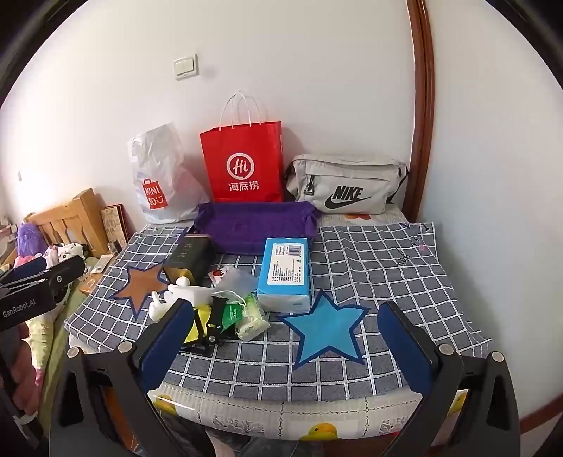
> Before the grasp: does the blue tissue pack fit within a 7cm grip aperture? Answer in JSON.
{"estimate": false}
> depth of the orange star at (x=141, y=283)
Give it in cm. Answer in JSON.
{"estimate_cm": 44.3}
> How far is the orange star at (x=141, y=283) from the blue fabric star at (x=325, y=329)? Give it in cm. Answer in JSON.
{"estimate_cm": 43.9}
